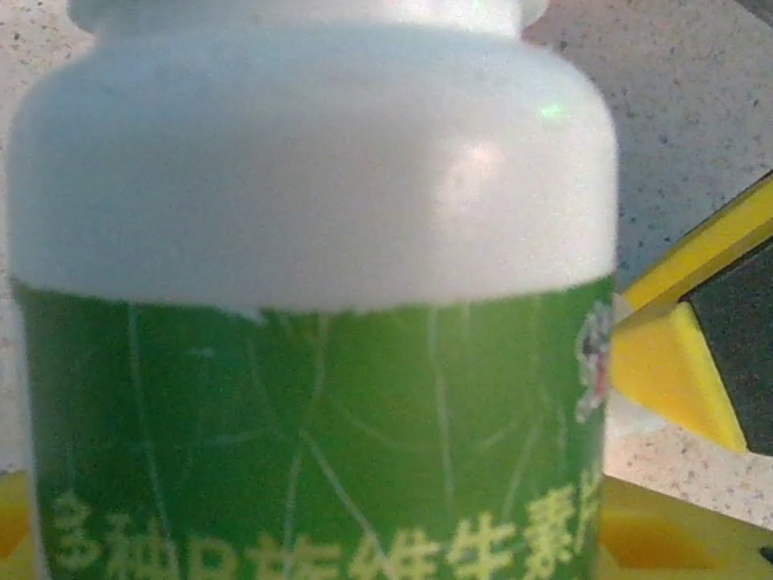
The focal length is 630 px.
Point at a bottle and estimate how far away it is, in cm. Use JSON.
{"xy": [309, 269], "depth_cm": 4.2}
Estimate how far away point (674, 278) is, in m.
0.191
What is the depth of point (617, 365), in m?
0.155
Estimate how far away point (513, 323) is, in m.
0.045
